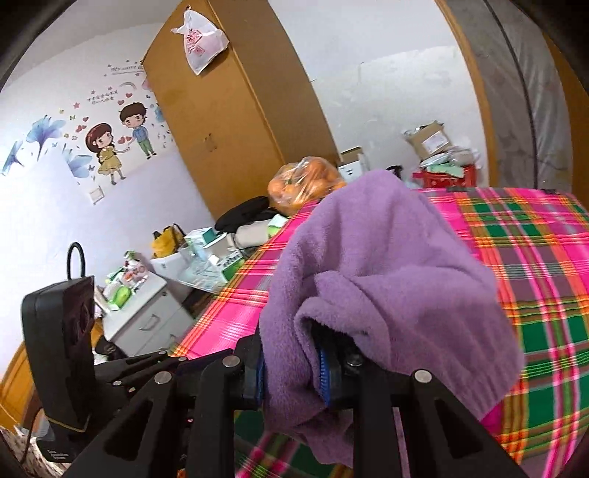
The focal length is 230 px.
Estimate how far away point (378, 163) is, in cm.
124.2
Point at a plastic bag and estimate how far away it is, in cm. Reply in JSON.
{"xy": [299, 183], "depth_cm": 77.7}
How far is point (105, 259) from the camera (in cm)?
101.5
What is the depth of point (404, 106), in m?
0.927
